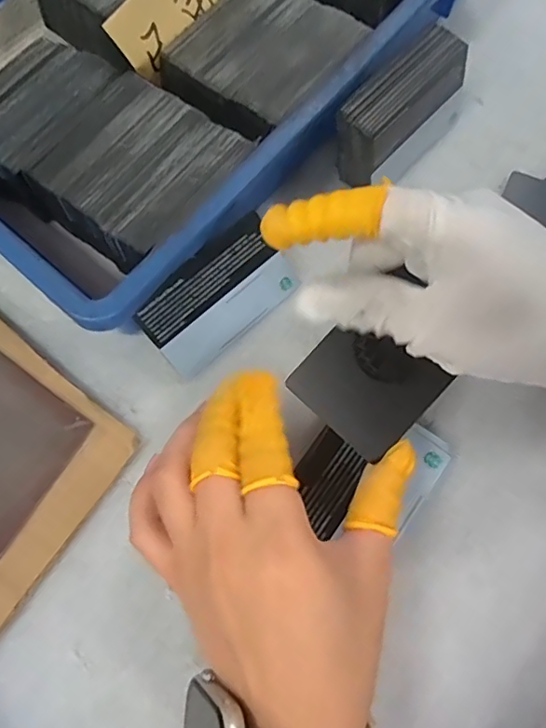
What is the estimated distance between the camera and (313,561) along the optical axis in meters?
0.184

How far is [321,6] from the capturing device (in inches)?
11.69

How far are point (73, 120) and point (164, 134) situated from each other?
0.049 m

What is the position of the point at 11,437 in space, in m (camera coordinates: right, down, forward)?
(-0.139, 0.038, 0.281)

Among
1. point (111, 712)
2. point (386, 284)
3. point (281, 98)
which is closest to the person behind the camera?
point (386, 284)

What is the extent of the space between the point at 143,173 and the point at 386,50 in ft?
0.482

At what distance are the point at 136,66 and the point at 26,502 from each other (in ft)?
0.787

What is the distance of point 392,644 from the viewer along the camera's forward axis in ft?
0.842

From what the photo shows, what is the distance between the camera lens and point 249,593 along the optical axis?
0.184m

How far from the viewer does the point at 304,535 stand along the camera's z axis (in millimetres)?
188

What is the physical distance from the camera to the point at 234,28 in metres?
0.296

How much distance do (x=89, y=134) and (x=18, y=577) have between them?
22.8 centimetres

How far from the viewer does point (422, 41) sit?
0.290 m

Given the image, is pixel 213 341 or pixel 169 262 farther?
pixel 213 341

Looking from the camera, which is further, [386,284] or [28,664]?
[28,664]

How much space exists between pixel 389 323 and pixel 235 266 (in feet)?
0.342

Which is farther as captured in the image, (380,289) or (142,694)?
(142,694)

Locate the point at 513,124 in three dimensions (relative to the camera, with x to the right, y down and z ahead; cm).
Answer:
(15.3, -15.4, 33.9)

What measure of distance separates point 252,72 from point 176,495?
0.745 feet

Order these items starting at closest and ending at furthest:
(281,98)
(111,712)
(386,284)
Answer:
(386,284), (111,712), (281,98)

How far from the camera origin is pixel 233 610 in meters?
0.187

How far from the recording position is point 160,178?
26.8cm

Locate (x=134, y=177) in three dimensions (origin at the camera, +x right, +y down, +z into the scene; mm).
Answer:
(-71, -96, 268)
